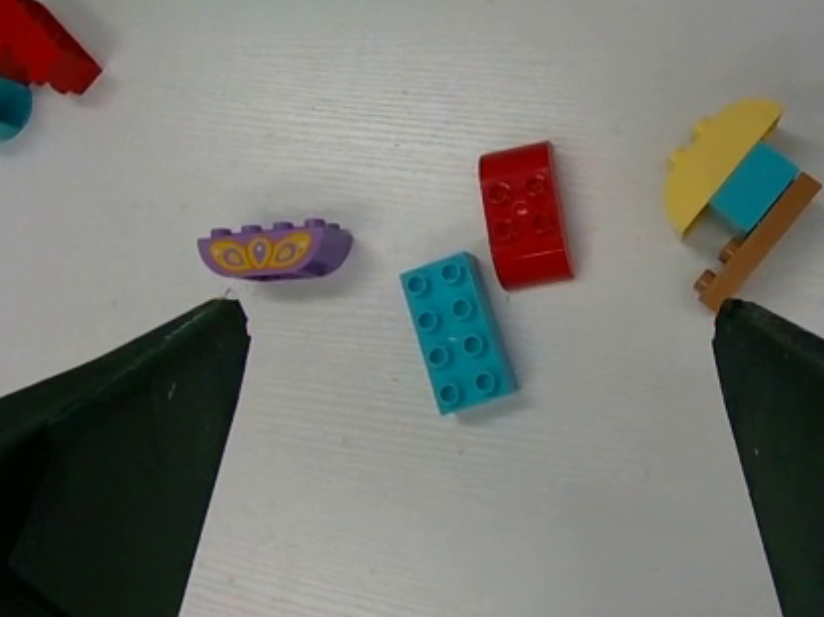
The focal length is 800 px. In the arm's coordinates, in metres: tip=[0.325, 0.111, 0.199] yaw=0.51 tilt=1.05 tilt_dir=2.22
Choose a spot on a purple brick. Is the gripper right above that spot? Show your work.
Purple brick: at (288, 250)
Going straight down, the gripper lands at: (593, 332)
Offset right in the picture ≈ -0.129 m
Offset up in the picture ≈ 0.036 m
Picture right, in the arm's axes = (cos(yaw), sin(yaw)) = (cos(0.51), sin(0.51)) = (0.873, 0.488)
Picture up, in the arm's axes = (-sin(yaw), cos(yaw)) = (-0.488, 0.873)
Move = offset right · picture right + offset up · picture up = -0.129 · (0.873, 0.488) + 0.036 · (-0.488, 0.873) = (-0.130, -0.032) m
New position = tip + move = (0.325, 0.111) + (-0.130, -0.032) = (0.195, 0.079) m
Length of the move = √((-0.130)² + (-0.032)²) = 0.134 m
Lined up (within 0.02 m)? 0.134 ≥ 0.02, so no
